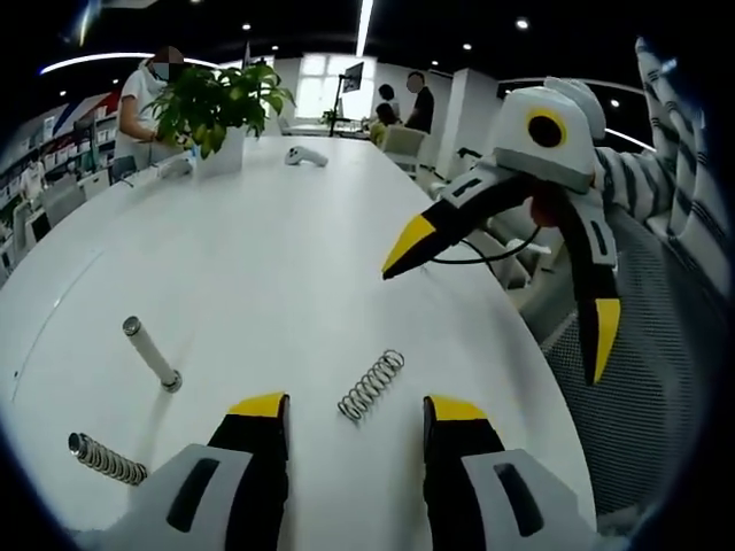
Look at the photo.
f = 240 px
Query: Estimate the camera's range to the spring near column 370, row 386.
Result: 6 inches
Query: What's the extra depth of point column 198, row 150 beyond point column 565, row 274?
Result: 10 inches
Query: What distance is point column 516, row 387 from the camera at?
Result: 6 inches
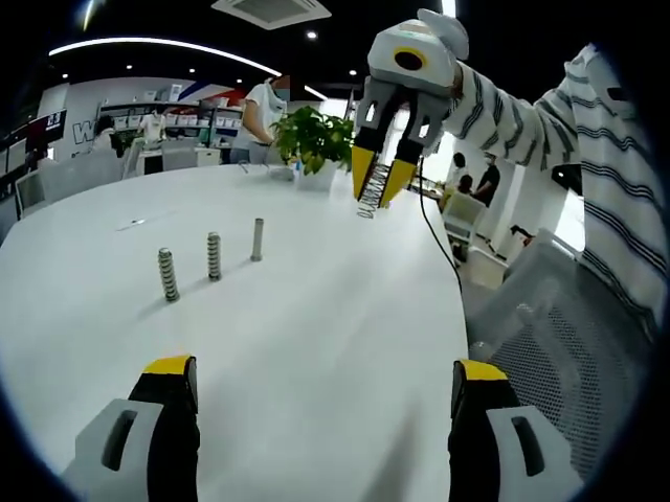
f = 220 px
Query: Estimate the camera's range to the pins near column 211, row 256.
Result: 9 inches
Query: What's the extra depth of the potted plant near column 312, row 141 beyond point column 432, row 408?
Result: 22 inches
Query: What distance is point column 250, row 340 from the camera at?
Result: 7 inches
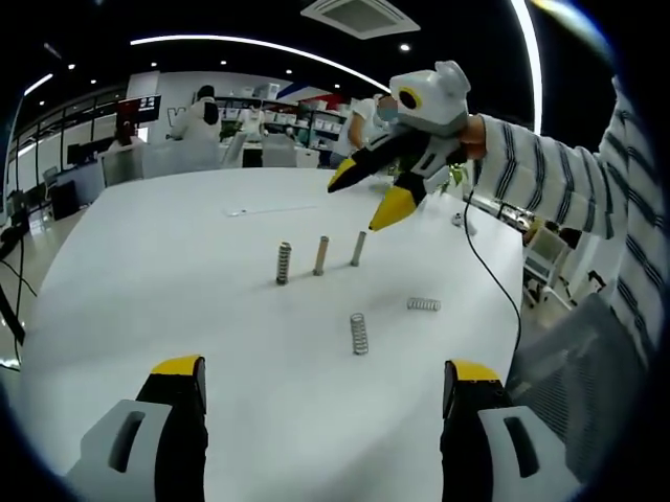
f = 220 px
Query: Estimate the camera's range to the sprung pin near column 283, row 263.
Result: 11 inches
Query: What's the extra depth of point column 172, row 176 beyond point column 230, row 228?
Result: 13 inches
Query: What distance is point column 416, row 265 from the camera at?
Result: 16 inches
